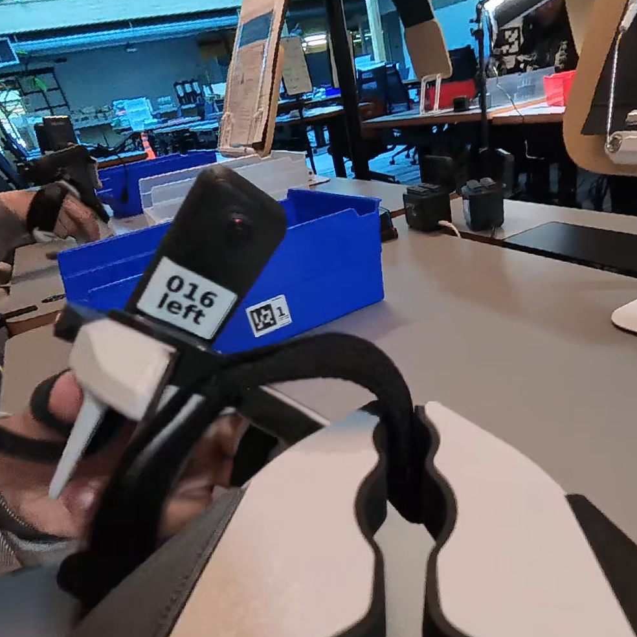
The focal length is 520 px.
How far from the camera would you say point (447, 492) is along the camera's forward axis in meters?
0.089

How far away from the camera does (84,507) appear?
0.766ft

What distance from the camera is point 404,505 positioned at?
12.0 centimetres

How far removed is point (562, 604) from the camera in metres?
0.062

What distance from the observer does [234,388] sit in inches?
5.45

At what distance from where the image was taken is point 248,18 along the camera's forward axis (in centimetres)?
150.0

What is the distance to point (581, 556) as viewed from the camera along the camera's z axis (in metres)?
0.070

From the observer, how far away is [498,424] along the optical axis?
0.327 m

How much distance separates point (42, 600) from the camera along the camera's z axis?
0.286m
